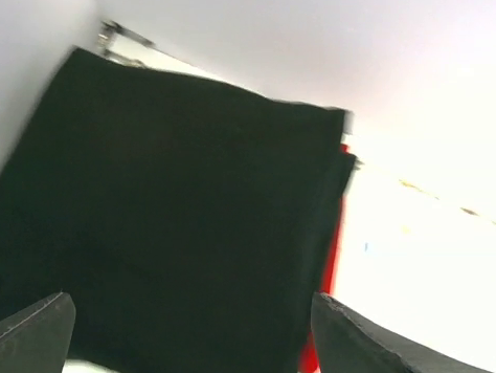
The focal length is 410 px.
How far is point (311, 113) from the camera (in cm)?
31.4
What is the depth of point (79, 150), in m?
0.317
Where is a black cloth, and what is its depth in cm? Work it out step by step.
Pixel: (170, 199)
Edges: (11, 158), (319, 278)
Size in the image = √((319 − 11)² + (278 − 158)²) = 331 px
Real size ≈ 25.4 cm
Distance = focal length × real size / size in the image = 410 × 25.4 / 331 = 31.5 cm
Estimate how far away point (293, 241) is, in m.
0.295
